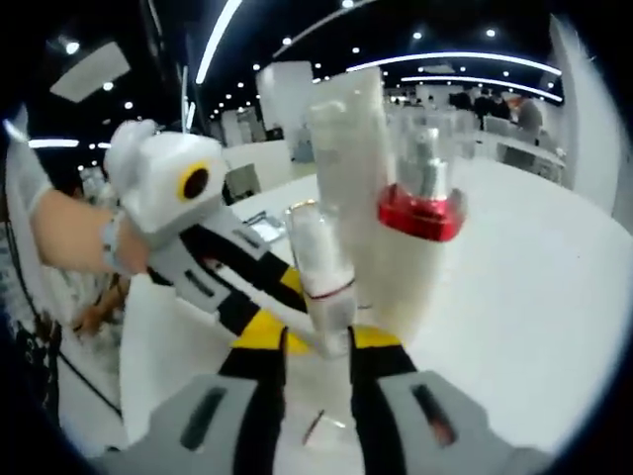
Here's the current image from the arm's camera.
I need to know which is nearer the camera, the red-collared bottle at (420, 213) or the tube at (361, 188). red-collared bottle
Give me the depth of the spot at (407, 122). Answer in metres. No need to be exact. 0.06
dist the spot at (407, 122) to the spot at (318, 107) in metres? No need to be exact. 0.06
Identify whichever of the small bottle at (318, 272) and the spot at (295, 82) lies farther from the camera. spot at (295, 82)
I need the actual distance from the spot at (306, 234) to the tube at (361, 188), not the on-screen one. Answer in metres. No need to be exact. 0.04
